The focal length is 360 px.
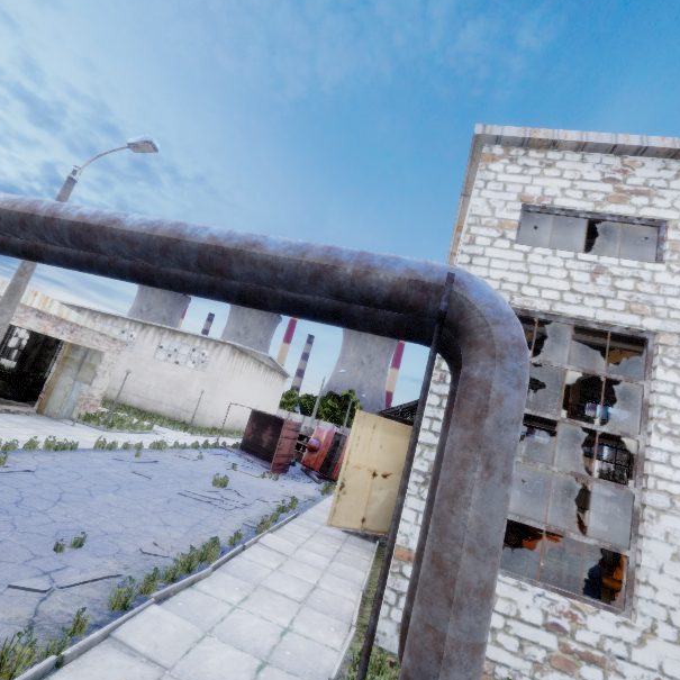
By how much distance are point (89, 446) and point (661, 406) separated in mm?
18691

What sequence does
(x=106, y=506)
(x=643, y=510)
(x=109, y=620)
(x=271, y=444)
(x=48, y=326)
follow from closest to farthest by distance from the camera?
(x=109, y=620) → (x=643, y=510) → (x=106, y=506) → (x=48, y=326) → (x=271, y=444)

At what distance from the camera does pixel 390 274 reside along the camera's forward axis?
3506 mm

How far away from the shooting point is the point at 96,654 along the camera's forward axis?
4524mm

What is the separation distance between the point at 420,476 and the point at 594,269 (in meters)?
5.64

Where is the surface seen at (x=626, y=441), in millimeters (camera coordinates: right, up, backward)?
(17223, -6104, -21435)

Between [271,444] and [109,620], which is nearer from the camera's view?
[109,620]

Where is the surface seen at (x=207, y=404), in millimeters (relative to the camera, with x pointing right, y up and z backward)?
(-11484, -5589, -31130)

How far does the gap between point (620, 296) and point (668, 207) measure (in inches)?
91.3

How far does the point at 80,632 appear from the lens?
4750 millimetres

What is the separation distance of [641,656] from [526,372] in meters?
6.35

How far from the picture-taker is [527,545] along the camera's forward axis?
16285 mm

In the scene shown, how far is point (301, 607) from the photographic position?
701 centimetres

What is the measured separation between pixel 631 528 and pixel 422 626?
233 inches

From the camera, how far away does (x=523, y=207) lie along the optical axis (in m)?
8.35

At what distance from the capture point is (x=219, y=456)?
2117cm

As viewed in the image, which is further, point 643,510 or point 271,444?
point 271,444

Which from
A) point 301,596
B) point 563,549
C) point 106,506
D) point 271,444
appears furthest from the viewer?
point 271,444

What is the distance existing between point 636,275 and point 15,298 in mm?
15629

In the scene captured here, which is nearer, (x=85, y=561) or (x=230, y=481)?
(x=85, y=561)

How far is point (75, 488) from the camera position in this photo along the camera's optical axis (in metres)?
9.95

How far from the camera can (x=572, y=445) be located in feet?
71.7

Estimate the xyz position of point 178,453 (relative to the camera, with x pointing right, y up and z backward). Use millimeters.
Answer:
(-8386, -5907, -18593)
